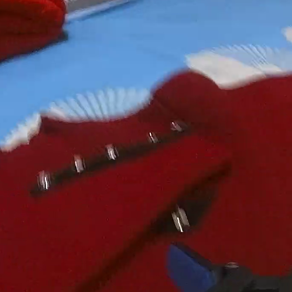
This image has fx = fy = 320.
Which of the two, the surface at x=111, y=193 or the surface at x=270, y=241, is further from the camera?
the surface at x=111, y=193
Which of the two, the surface at x=238, y=125 or the surface at x=121, y=282, is further from the camera?
the surface at x=238, y=125
Which of the two, the surface at x=114, y=43 or the surface at x=36, y=248, is further from the camera?
the surface at x=114, y=43
How far off is the surface at x=74, y=228 from whoever took this picture?
0.237 m
Compute the norm of the vector from the surface at x=74, y=228 to the surface at x=270, y=241.
0.153 m
